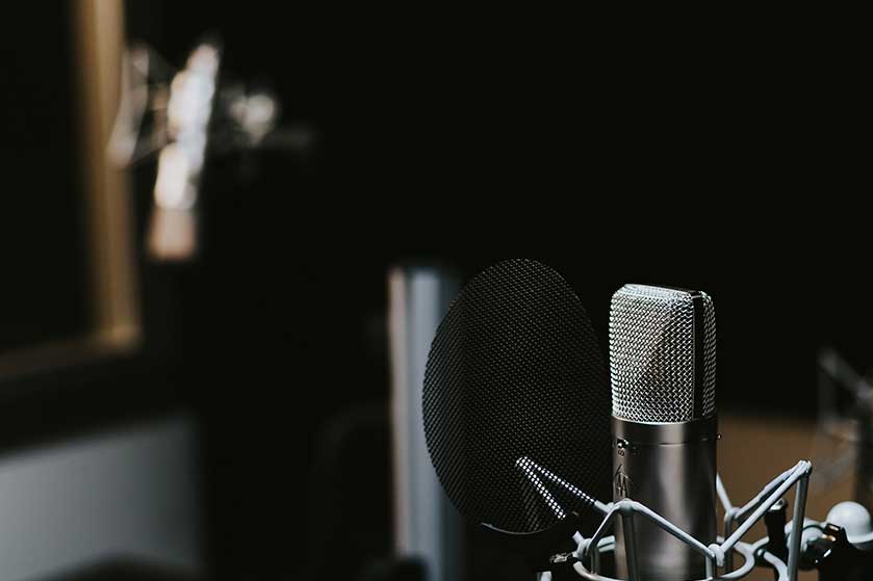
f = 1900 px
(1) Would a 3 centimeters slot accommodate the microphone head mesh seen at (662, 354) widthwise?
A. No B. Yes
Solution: A.
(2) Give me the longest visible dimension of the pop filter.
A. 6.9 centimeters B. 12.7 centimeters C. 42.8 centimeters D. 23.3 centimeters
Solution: B.
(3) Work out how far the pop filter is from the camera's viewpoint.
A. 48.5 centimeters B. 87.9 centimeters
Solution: B.
